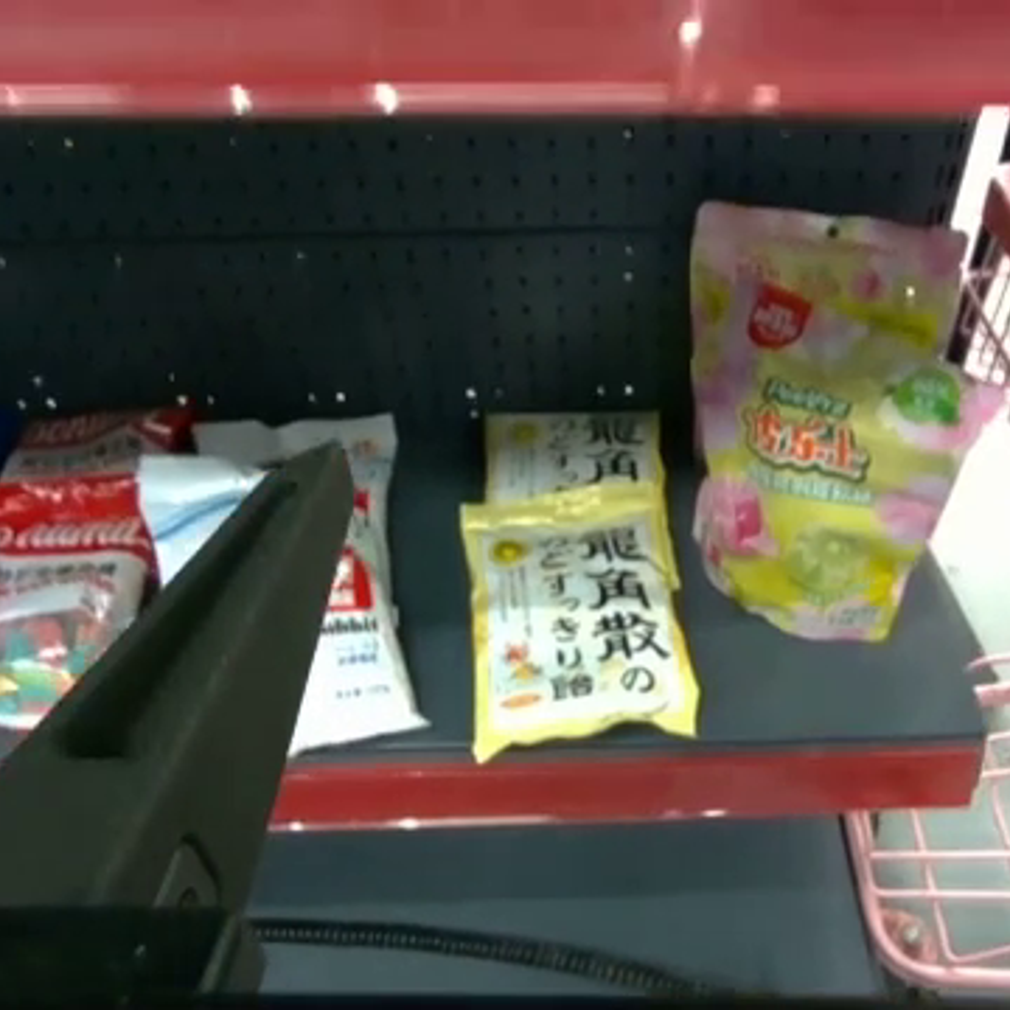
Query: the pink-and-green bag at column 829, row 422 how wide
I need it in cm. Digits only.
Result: 16.8
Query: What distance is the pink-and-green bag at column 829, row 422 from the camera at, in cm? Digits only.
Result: 49.7
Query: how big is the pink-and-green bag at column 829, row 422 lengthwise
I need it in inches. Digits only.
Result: 10.1
